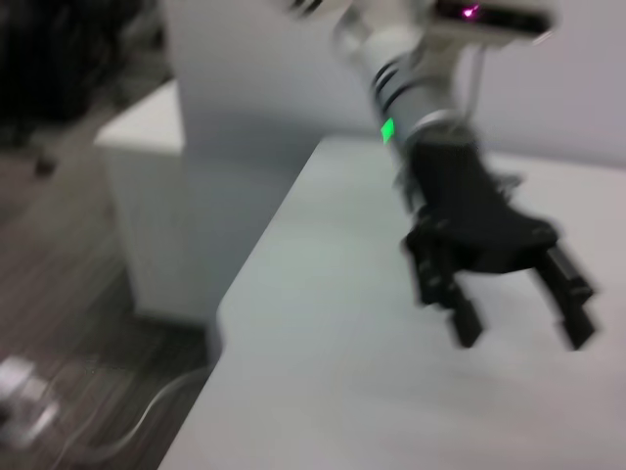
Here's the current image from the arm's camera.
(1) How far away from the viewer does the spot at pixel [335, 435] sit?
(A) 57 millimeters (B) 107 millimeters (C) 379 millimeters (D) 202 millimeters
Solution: C
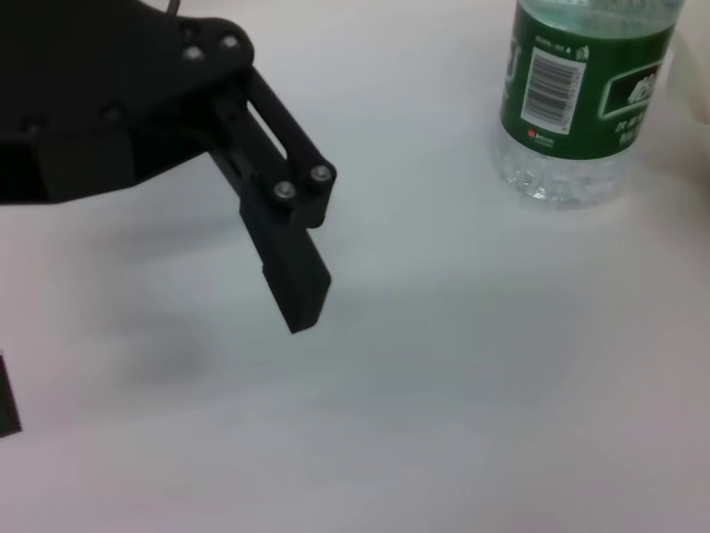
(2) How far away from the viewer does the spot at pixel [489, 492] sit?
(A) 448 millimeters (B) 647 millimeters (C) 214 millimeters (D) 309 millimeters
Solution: C
